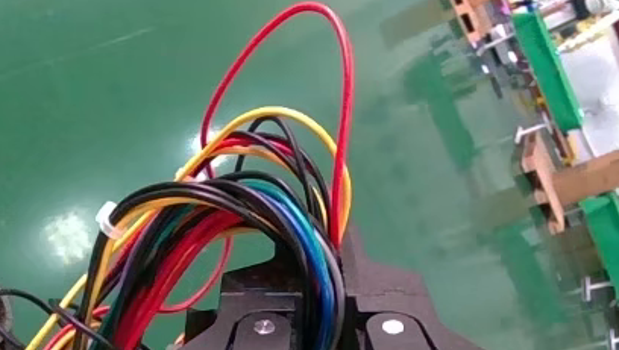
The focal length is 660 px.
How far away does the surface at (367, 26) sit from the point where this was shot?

3.83m

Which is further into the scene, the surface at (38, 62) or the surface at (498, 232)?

the surface at (498, 232)

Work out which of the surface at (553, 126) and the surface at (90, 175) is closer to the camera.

the surface at (90, 175)

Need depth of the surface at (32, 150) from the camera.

1.43m

